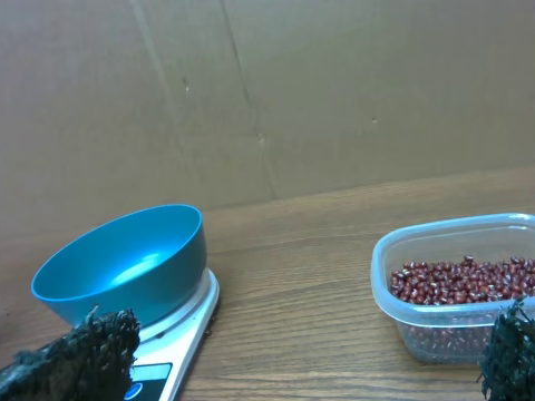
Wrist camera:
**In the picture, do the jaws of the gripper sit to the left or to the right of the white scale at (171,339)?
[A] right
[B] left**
A

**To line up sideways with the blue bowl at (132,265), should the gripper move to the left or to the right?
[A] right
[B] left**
B

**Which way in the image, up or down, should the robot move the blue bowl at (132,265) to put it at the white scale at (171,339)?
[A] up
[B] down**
B

